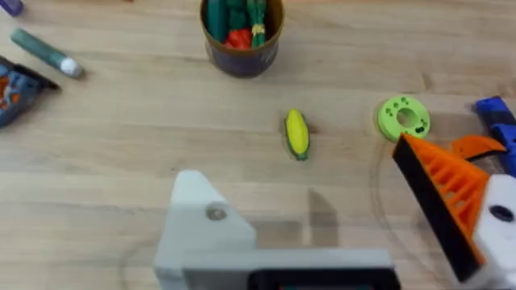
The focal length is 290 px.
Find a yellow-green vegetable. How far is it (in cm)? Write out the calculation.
Location: (297, 133)
Edge pixels: (285, 134), (309, 134)
Apparent span = 309 - 285 = 24 px
Real span ~ 4.0 cm
Distance = focal length * real span / apparent span = 290 * 4.0 / 24 = 48.3 cm
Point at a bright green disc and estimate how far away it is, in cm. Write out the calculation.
Location: (403, 118)
Edge pixels: (375, 122), (428, 113)
Apparent span = sqrt((428 - 375)**2 + (122 - 113)**2) = 54 px
Real span ~ 9.8 cm
Distance = focal length * real span / apparent span = 290 * 9.8 / 54 = 52.6 cm
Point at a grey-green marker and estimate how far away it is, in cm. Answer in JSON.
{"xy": [44, 51], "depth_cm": 54.2}
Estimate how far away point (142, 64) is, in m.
0.61
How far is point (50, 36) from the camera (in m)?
0.62
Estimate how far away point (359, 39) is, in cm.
67.3
